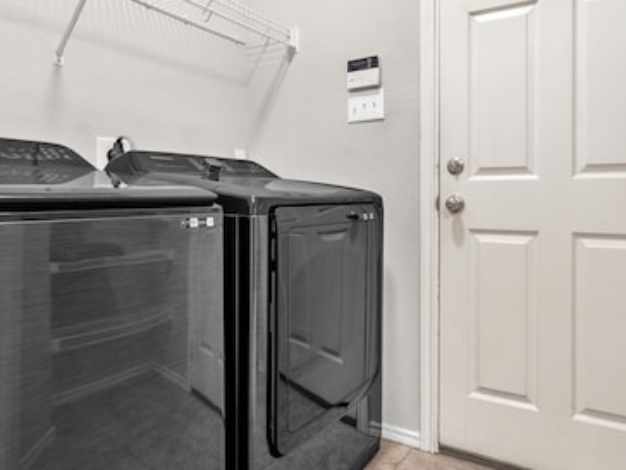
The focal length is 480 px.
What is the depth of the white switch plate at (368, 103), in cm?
199.9
